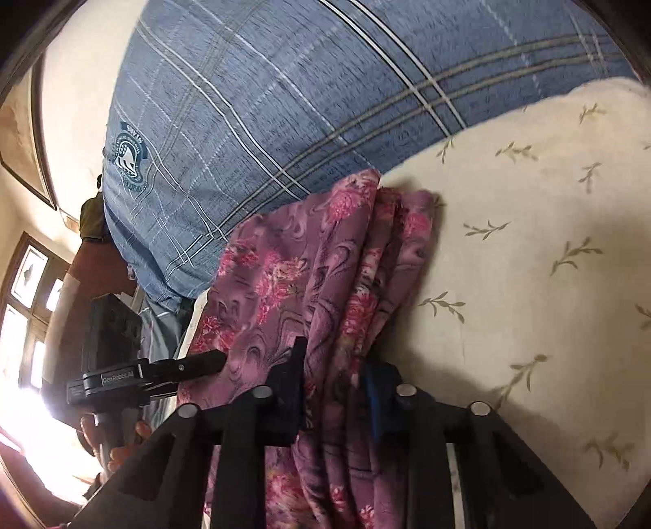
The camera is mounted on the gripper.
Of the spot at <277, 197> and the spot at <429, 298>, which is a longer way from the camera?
The spot at <277, 197> is the farther one.
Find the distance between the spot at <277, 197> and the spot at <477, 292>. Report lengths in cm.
About 20.4 cm.
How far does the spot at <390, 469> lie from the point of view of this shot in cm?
7.1 cm from the camera.
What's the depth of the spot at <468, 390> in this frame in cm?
7.2 cm from the camera.
